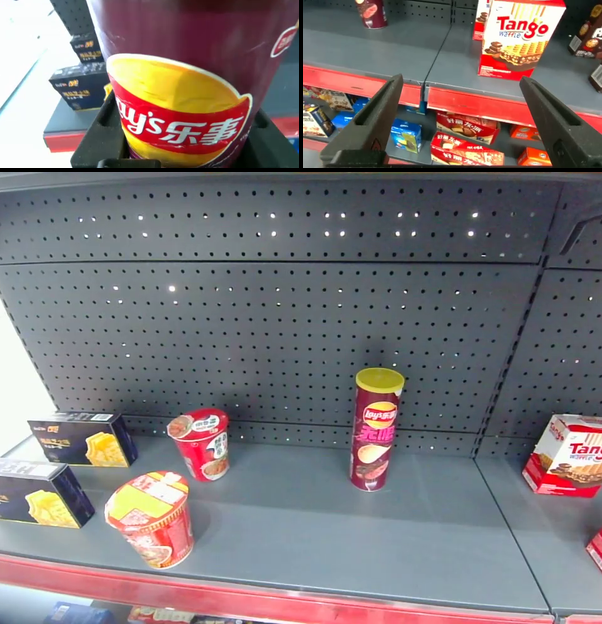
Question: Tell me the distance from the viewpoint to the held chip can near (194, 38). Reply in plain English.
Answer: Somewhere near 42 mm.

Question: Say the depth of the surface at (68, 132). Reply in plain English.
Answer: 400 mm or so.

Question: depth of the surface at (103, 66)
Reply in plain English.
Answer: Depth: 351 mm.

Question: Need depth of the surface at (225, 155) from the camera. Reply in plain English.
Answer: Close to 71 mm.

